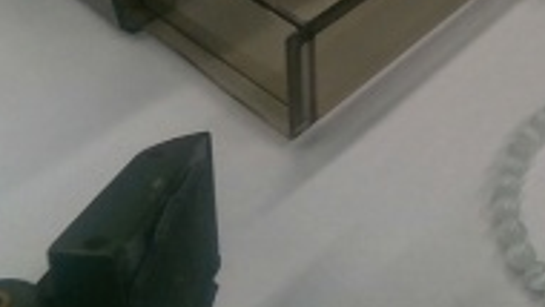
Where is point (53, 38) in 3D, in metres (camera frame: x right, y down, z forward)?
(-0.059, -0.031, 0.180)

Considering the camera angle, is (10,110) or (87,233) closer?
(87,233)

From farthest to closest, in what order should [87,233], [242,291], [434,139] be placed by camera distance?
1. [434,139]
2. [242,291]
3. [87,233]

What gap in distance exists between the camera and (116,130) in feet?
0.514

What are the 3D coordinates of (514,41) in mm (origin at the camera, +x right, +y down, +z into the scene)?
(68, -32, 169)

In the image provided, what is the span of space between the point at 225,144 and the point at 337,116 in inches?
1.12

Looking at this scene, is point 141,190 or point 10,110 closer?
point 141,190

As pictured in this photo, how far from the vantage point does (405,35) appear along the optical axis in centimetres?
16.0

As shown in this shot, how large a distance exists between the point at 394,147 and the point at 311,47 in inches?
1.39

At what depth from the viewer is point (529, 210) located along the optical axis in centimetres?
13.3

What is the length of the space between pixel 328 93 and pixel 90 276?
0.090m

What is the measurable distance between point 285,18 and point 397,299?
0.062 meters

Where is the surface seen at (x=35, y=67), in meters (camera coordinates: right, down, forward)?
(-0.061, -0.022, 0.173)

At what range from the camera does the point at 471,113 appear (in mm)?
153

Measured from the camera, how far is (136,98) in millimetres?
163

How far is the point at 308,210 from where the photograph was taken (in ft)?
0.451

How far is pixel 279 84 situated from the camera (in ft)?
0.461

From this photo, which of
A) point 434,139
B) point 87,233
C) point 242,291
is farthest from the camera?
point 434,139

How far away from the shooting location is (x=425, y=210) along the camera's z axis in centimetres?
13.5

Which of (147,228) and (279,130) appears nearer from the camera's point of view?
(147,228)

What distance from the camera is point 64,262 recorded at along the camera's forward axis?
0.217 ft

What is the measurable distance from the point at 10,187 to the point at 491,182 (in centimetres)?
10.9
